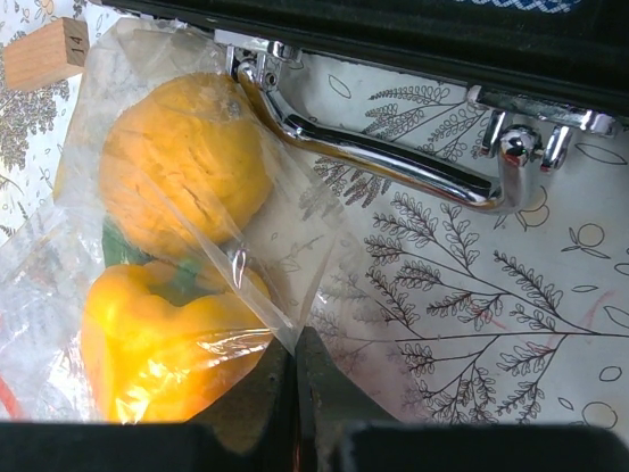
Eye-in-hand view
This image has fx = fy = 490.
A graduated filter darkens the photo progressively toward its top edge. Which of the pepper located at x=170, y=353 or the fruit located at x=183, y=164 gets darkened more? Return JSON. Answer: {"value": "the fruit"}
Sliding the pepper located at x=170, y=353 straight sideways out of the frame, which way is the shorter trip, right or left? Return JSON. Answer: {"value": "left"}
If y coordinates were measured upward from the bottom edge of the photo, which of the pepper located at x=170, y=353 or the fruit located at x=183, y=164 would have the larger y? Return JSON. Answer: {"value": "the fruit"}
Poking the pepper located at x=170, y=353 so it moves toward the image's vertical centre line: left or right side? Return JSON. Answer: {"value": "left"}
Which half of the photo, left or right, would you crop off to keep the fruit located at x=183, y=164? Return JSON. Answer: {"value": "right"}
